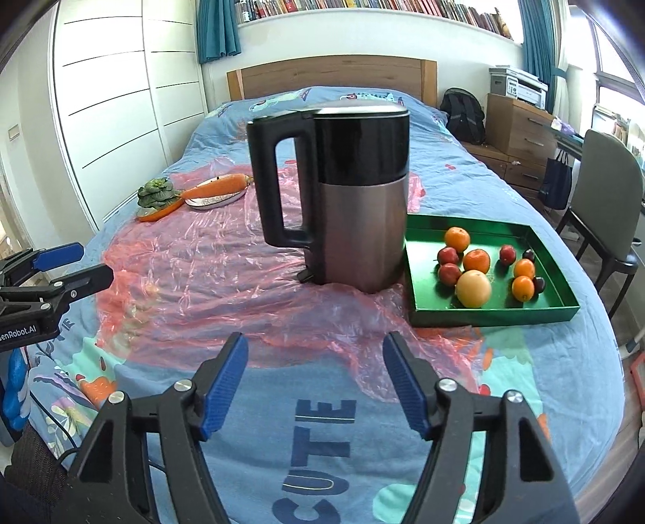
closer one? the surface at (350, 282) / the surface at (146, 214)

The surface at (350, 282) is closer.

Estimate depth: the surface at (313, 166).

Approximately 23.9cm.

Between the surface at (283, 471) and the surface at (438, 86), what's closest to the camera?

The surface at (283, 471).

